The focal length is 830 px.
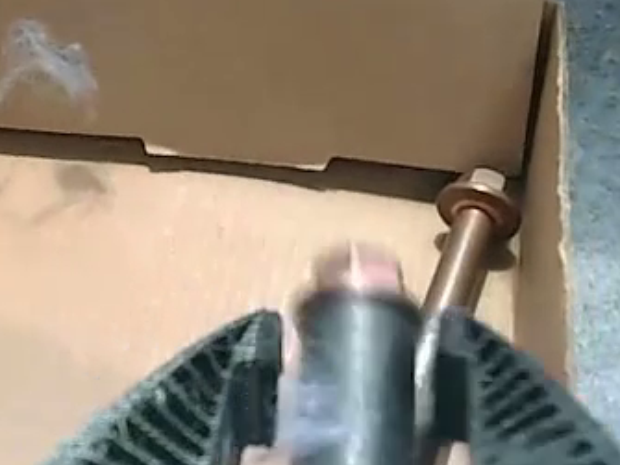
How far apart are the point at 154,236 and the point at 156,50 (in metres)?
0.046

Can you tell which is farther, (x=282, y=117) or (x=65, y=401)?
(x=282, y=117)

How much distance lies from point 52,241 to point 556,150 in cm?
12.6

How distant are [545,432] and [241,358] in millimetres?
39

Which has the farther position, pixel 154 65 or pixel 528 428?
pixel 154 65

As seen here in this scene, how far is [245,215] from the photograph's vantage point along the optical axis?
216 millimetres

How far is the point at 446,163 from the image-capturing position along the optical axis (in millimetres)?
210

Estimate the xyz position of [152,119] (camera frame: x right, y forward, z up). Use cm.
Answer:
(-4.1, 21.9, 3.0)

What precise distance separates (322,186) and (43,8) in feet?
0.270

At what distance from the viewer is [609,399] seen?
181mm

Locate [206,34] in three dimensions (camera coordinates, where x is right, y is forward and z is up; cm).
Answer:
(-2.5, 20.3, 4.9)

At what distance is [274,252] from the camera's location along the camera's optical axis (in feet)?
0.684

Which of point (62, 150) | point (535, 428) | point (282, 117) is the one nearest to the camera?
point (535, 428)

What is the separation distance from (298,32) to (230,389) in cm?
11.3

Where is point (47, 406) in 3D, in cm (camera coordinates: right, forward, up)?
(-5.7, 18.9, -3.8)

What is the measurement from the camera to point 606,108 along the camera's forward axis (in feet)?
0.760

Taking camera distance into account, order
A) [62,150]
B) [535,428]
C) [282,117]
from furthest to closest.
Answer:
[62,150] → [282,117] → [535,428]

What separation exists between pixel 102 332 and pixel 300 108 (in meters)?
0.072

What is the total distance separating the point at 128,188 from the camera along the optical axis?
0.224 meters

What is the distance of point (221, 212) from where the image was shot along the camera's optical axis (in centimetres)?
21.7

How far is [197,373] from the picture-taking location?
111 millimetres

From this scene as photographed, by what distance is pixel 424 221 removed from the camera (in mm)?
210

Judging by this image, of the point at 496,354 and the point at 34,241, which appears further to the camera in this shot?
the point at 34,241
